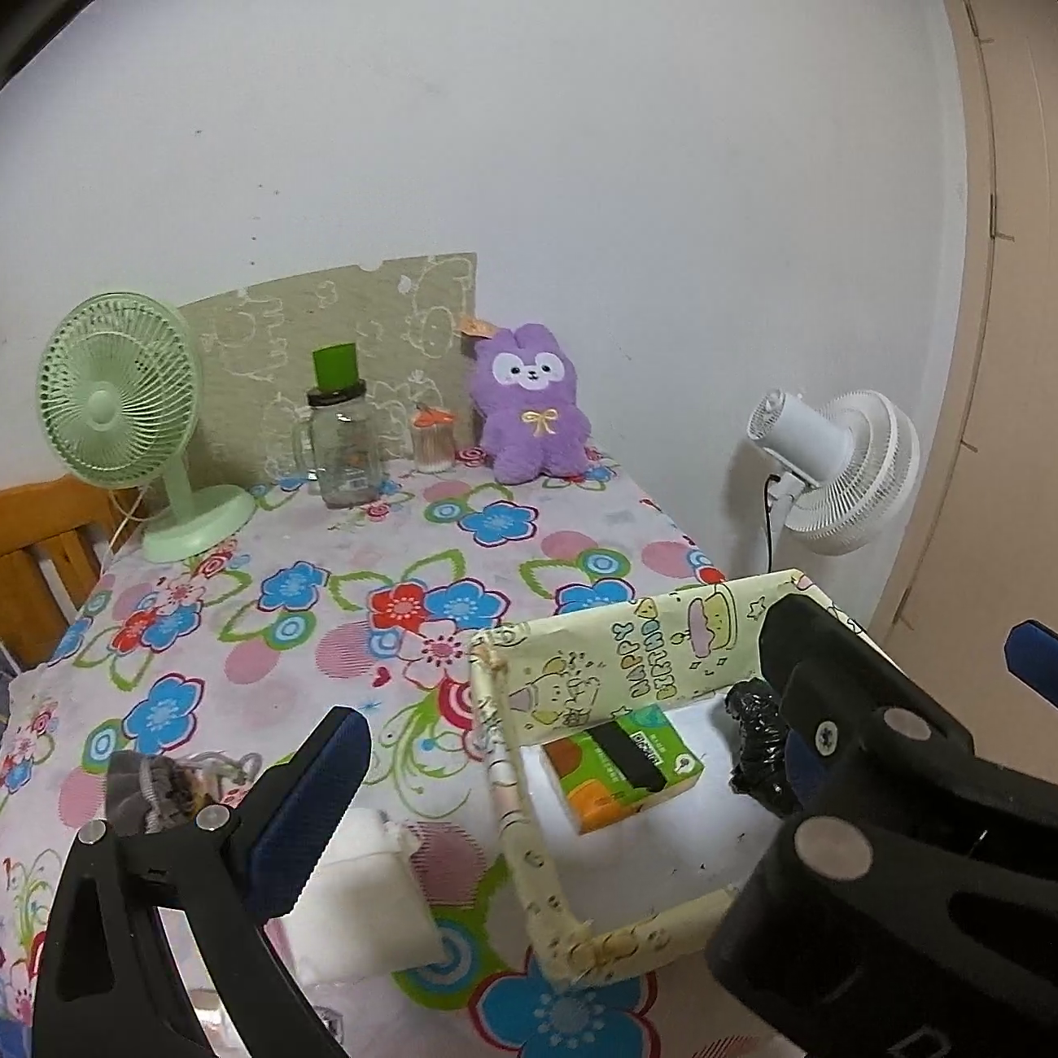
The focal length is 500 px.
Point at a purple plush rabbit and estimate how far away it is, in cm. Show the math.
Location: (534, 404)
Endpoints: (479, 413), (577, 397)
Span in the image = sqrt((577 - 479)**2 + (413 - 397)**2) = 99 px
Real span ~ 12.3 cm
Depth = focal length * real span / span in the image = 500 * 12.3 / 99 = 62.1 cm
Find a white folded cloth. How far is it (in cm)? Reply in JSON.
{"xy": [359, 896], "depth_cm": 17.4}
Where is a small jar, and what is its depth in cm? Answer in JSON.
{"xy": [434, 440], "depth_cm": 59.9}
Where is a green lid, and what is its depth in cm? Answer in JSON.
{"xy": [337, 366], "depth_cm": 47.0}
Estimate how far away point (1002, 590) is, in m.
0.813
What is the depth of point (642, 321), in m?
0.679
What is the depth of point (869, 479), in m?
0.623
